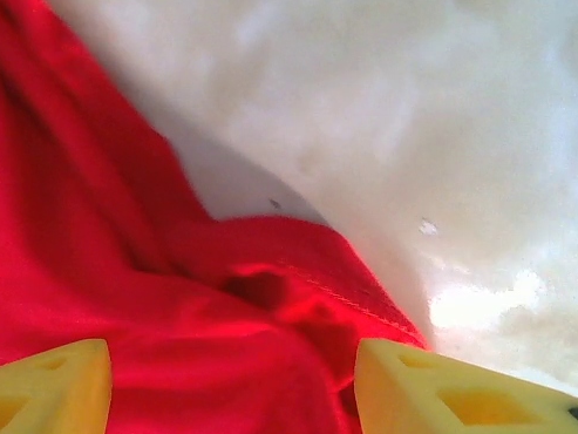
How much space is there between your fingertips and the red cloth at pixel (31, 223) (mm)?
98
